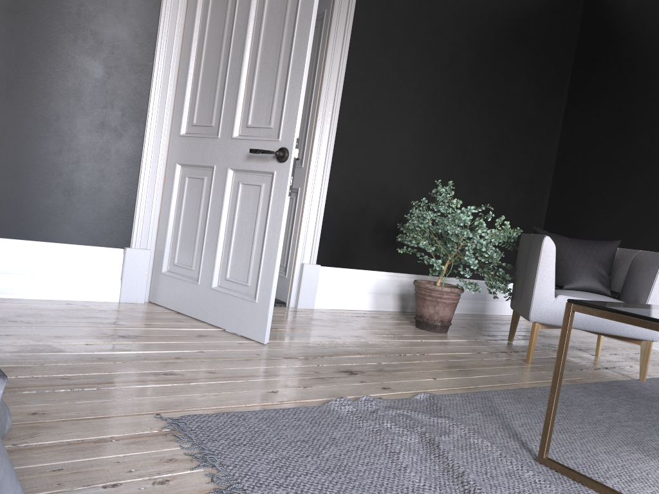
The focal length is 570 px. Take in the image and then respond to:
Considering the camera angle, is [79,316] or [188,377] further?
[79,316]

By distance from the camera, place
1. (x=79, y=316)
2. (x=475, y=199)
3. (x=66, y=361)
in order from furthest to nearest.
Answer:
(x=475, y=199)
(x=79, y=316)
(x=66, y=361)

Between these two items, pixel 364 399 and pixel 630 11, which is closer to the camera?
pixel 364 399

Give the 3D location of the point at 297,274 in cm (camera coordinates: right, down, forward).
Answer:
(-24, 12, 427)

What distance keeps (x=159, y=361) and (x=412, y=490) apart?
129cm

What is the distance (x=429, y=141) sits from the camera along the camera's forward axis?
191 inches

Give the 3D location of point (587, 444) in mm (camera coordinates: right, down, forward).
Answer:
(985, 708, 2175)

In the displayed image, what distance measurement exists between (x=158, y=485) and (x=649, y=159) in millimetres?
5192

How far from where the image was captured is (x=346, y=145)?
4.35 metres

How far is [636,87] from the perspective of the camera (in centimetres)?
528

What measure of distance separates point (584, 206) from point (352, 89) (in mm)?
2771

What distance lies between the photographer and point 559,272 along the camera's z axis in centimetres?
377

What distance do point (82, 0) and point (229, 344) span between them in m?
2.09

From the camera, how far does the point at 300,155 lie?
14.4 feet

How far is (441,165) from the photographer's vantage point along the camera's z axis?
4.97m

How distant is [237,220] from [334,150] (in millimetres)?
1392

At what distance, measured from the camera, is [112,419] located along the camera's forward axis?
1.75 meters

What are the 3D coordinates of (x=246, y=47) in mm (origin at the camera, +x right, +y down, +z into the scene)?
(-460, -1166, 3149)

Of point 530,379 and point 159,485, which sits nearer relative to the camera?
point 159,485

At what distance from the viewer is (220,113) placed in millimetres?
3296

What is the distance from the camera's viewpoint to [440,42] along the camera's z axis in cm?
475

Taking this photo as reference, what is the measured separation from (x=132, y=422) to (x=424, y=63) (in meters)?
3.86

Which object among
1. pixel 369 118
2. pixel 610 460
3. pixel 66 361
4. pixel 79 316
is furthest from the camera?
pixel 369 118
